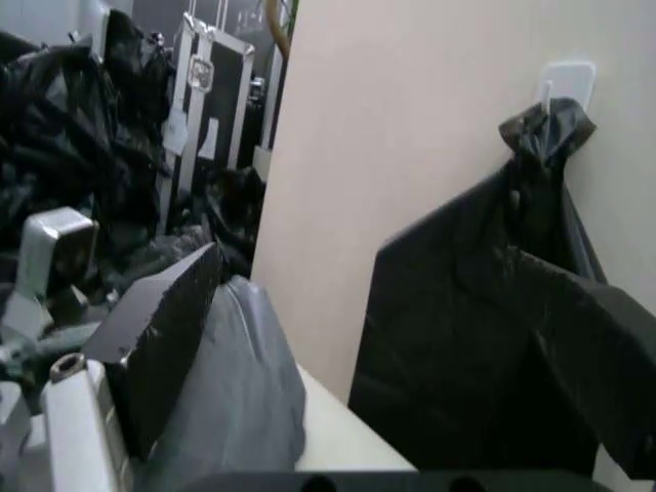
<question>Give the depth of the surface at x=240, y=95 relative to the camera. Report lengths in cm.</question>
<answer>It's roughly 117.2 cm from the lens.</answer>
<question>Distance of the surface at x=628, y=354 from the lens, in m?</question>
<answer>That's 0.075 m.</answer>
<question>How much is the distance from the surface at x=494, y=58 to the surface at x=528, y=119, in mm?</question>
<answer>About 100 mm, straight-line.</answer>
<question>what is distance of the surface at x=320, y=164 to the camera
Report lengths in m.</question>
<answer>It's about 0.676 m away.</answer>
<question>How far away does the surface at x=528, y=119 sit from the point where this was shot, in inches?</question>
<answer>13.6 in from the camera.</answer>
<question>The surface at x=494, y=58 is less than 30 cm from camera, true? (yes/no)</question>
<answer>No</answer>
